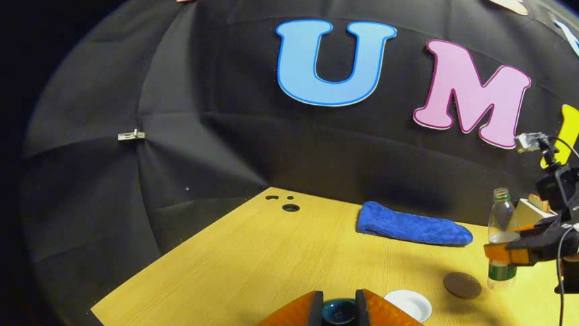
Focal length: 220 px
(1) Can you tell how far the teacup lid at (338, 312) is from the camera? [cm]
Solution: 9.6 cm.
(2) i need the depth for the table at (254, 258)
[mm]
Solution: 392 mm.
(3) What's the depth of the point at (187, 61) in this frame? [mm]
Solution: 670 mm.
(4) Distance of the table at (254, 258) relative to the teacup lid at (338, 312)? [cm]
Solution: 33.4 cm.
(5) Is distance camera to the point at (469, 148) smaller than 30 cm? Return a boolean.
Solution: False
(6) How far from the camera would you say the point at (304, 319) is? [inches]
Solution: 3.3 in.
